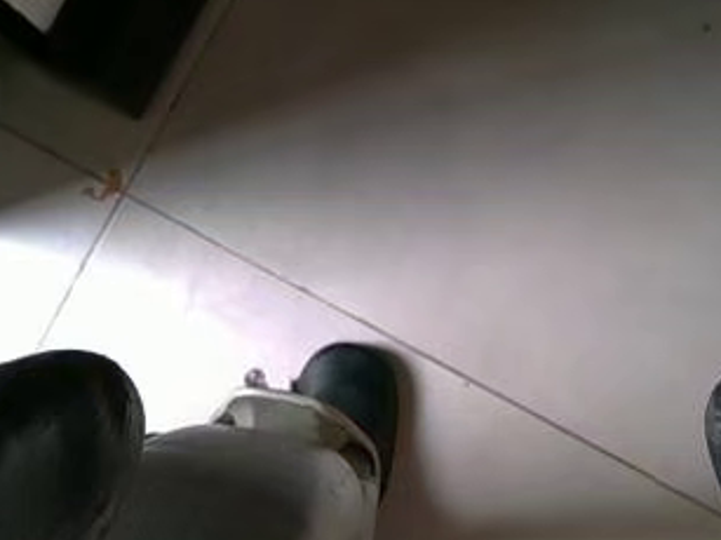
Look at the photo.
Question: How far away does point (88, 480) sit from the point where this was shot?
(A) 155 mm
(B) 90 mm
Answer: B

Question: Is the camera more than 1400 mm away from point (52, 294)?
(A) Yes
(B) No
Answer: B

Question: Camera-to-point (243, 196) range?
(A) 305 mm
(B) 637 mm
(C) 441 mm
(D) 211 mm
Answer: B

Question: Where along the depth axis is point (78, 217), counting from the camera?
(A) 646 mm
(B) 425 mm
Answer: A

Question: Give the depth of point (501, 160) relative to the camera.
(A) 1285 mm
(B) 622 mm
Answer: B

